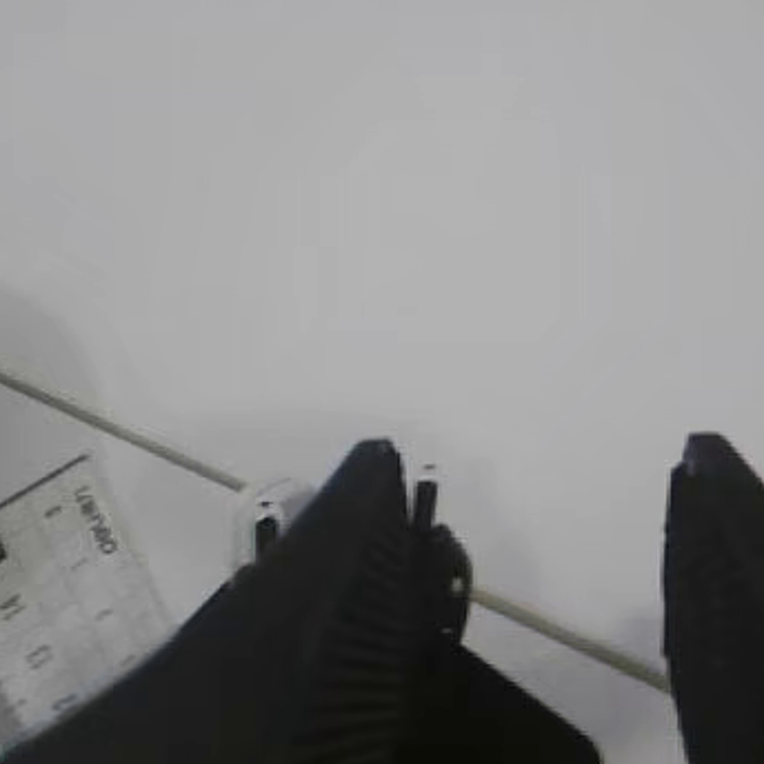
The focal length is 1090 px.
**Which border of the frame, right or left, lies nearest the black pen holder at (498,751)?
(1) right
(2) left**
1

**If a printed copy of the photo were rotated by 180 degrees once, where would the ruler at (41,618) be, right or left?
(1) left
(2) right**
2

